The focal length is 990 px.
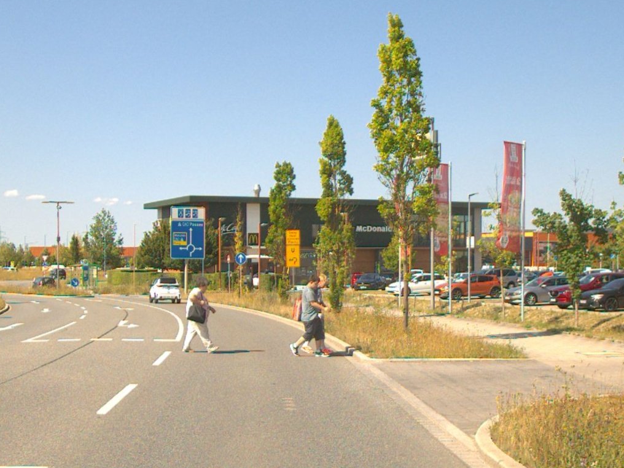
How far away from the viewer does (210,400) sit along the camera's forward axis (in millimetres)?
12330

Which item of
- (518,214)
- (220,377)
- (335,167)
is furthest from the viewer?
(518,214)

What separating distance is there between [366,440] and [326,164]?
25.0 m

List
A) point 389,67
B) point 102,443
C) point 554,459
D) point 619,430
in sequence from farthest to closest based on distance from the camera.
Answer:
point 389,67
point 102,443
point 554,459
point 619,430

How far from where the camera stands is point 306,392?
44.4 feet

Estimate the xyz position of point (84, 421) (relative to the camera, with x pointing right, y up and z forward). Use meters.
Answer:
(-2.40, -1.88, 10.25)

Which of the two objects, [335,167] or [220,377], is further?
[335,167]

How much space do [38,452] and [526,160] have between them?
1279 inches

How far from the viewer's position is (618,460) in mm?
6888

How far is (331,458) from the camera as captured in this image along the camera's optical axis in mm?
8502

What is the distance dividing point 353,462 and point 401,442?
1.35 metres

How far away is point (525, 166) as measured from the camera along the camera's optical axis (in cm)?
3874

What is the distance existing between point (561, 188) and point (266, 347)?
55.5 feet

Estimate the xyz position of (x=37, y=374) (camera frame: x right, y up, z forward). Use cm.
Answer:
(-420, -204, 1486)

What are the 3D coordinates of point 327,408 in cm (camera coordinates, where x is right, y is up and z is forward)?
(17, -196, 1163)

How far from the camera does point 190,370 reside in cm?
1614

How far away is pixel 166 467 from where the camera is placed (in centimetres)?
794

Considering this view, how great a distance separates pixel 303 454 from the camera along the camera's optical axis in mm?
8573

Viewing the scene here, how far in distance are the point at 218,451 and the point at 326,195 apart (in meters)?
25.8

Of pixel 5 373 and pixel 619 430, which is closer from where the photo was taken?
pixel 619 430

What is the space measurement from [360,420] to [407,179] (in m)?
12.8

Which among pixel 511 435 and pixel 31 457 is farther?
pixel 511 435

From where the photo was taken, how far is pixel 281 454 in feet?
28.6
